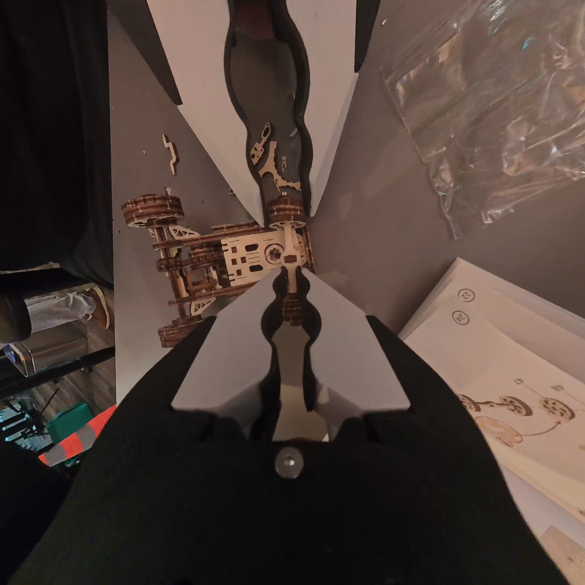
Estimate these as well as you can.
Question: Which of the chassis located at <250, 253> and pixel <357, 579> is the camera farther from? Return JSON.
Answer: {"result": "chassis located at <250, 253>"}

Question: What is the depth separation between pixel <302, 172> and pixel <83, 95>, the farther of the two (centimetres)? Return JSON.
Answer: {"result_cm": 13.1}

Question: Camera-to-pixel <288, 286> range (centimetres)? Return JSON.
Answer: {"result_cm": 13.6}

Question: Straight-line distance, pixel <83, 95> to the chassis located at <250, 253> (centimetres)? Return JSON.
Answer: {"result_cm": 27.9}

